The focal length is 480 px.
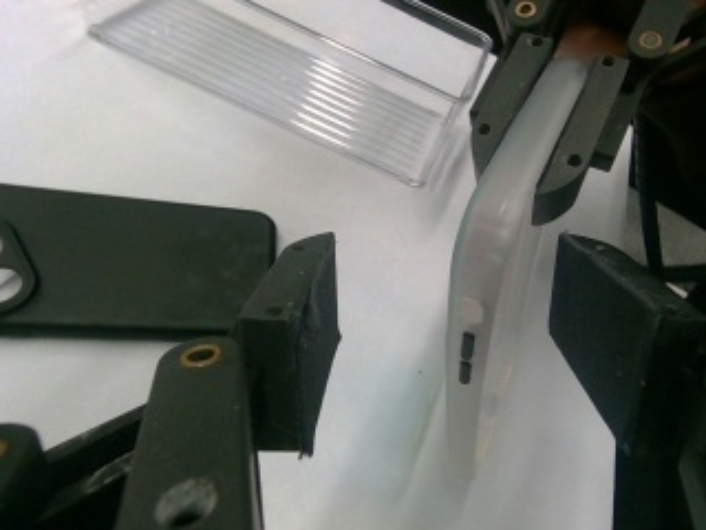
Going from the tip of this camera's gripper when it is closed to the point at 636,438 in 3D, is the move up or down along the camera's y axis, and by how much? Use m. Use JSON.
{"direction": "down", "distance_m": 0.027}

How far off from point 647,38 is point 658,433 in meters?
0.102

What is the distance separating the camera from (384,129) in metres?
0.354

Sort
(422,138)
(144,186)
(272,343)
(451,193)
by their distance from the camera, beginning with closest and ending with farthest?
(272,343) → (144,186) → (451,193) → (422,138)

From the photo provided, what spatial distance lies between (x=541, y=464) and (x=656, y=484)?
0.066 meters

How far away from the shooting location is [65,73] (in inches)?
12.23

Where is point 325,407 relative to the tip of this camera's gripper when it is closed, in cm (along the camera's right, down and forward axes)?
(-3.3, 6.4, 11.4)

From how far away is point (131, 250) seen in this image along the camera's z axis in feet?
0.781

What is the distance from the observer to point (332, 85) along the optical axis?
14.49 inches

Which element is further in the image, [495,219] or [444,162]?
[444,162]

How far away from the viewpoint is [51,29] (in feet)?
1.084

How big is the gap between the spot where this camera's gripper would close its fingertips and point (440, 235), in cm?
20.0

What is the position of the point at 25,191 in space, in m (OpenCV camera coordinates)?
(-0.157, -0.036, 0.245)

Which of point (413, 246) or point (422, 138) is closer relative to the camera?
point (413, 246)

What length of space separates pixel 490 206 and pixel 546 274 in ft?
0.765

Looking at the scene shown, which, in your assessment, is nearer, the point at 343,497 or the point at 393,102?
the point at 343,497

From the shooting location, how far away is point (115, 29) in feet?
1.125

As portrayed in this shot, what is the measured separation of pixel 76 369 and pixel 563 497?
9.02 inches

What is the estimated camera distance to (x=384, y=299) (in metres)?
0.267

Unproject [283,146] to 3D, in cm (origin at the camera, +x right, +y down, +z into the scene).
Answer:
(-4.4, -7.7, 31.9)

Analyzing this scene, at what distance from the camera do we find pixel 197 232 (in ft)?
0.829

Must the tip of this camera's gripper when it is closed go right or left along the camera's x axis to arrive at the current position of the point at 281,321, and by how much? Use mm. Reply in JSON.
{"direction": "left", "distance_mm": 31}

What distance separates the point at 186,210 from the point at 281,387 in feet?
0.668

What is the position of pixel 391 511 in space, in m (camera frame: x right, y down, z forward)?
(0.017, 0.106, 0.204)

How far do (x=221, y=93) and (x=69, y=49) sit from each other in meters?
0.096

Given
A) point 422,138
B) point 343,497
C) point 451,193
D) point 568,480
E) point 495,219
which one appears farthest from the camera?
point 422,138

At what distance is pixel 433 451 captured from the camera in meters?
0.223
